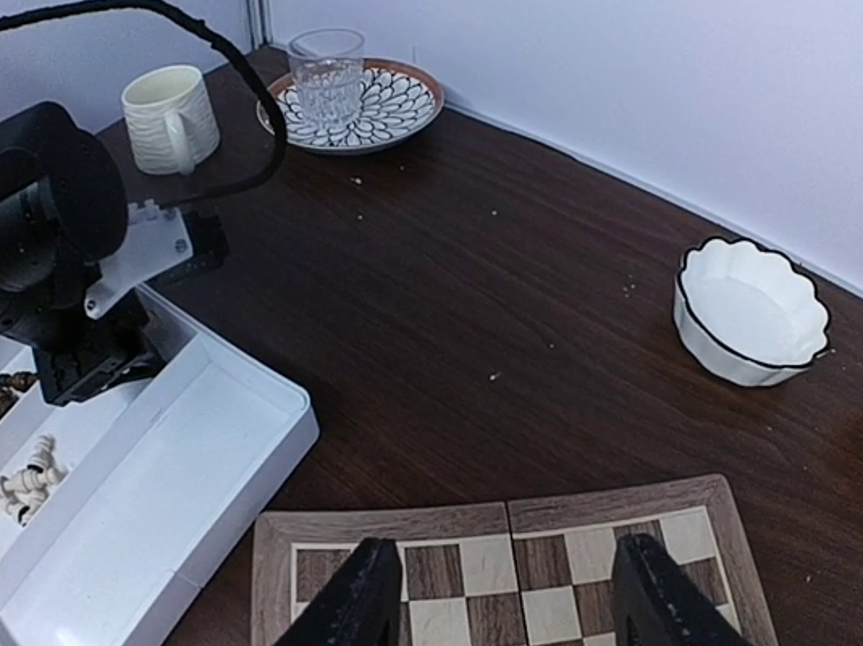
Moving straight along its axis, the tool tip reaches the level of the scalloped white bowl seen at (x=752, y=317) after 33 cm.
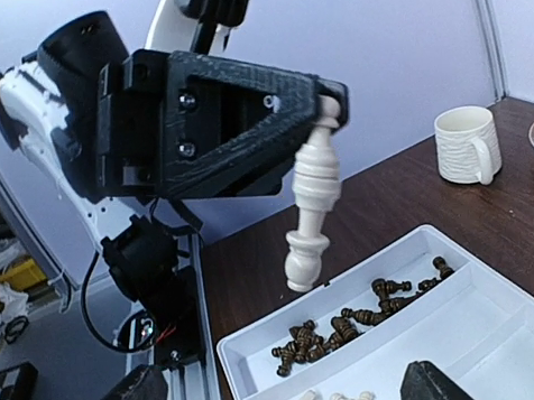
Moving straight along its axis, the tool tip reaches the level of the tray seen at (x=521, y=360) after 12 cm.
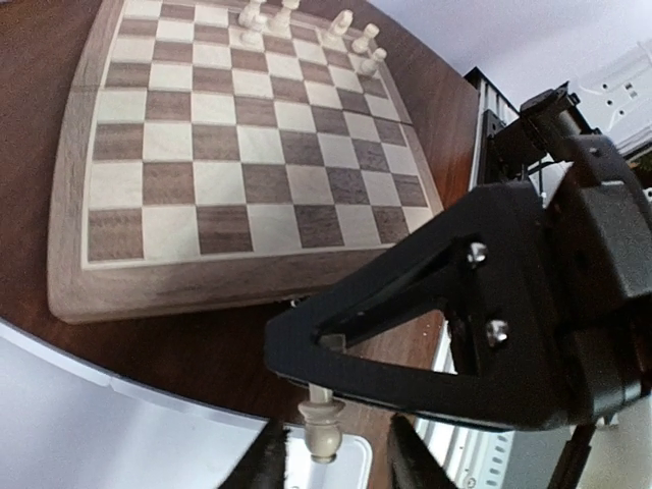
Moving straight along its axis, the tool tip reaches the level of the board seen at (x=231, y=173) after 14 cm.
